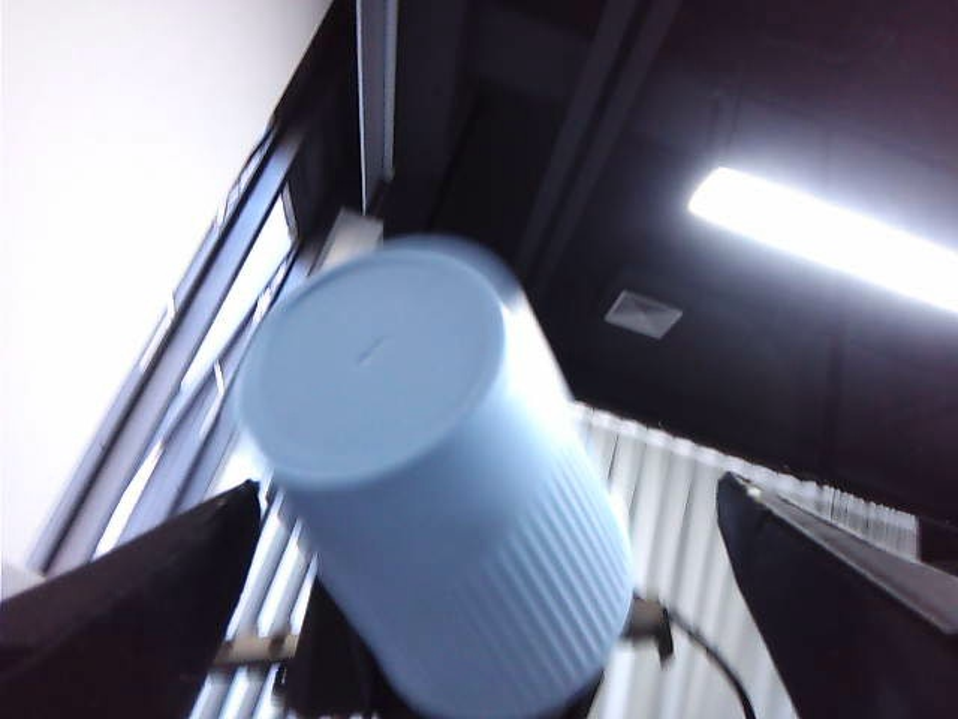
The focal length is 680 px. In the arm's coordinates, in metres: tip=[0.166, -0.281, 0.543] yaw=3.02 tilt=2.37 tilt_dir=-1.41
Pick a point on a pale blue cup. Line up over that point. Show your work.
Pale blue cup: pixel (404, 396)
Going straight down, the gripper lands at: (469, 572)
Gap right in the picture ≈ -0.016 m
Gap up in the picture ≈ -0.024 m (as if seen from straight overhead; perspective puts the point's pixel above the landing spot)
Picture right, in the arm's axes = (cos(yaw), sin(yaw)) = (cos(3.02), sin(3.02)) = (-0.993, 0.121)
Picture up, in the arm's axes = (-sin(yaw), cos(yaw)) = (-0.121, -0.993)
Move = gap right * picture right + gap up * picture up = -0.016 * (-0.993, 0.121) + (-0.024) * (-0.121, -0.993) = (0.019, 0.022) m
New position = tip + move = (0.166, -0.281) + (0.019, 0.022) = (0.185, -0.259) m
Length of the move = sqrt(0.019^2 + 0.022^2) = 0.029 m
Lined up to begin with (within 0.02 m)? 0.029 >= 0.02, so no
